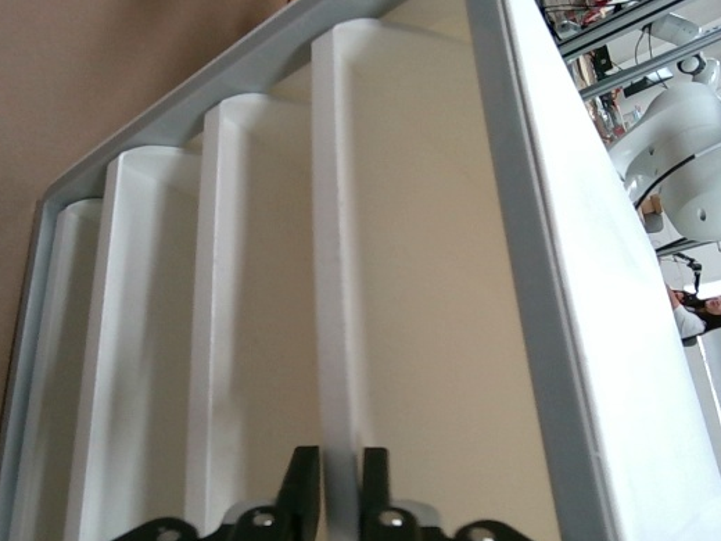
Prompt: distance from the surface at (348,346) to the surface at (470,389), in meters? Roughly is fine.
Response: 0.05 metres.

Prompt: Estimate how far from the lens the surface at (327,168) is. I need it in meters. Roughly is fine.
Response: 0.18 metres.

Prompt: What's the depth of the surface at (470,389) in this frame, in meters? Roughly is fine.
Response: 0.18 metres.

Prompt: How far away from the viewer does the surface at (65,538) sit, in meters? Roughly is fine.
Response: 0.21 metres.

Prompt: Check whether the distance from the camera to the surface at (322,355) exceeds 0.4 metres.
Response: No.

